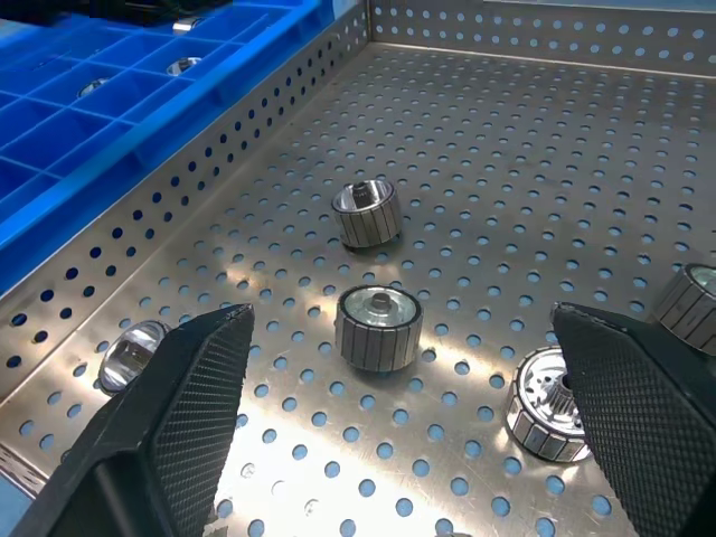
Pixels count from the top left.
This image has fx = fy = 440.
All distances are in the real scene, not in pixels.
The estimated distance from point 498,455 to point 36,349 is 231 millimeters.
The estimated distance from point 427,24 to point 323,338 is 332 millimeters.
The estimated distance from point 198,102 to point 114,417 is 266 millimeters.
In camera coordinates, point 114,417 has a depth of 61 millimeters.
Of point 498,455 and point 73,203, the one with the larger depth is point 73,203.
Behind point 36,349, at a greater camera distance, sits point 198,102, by 58 millimeters.
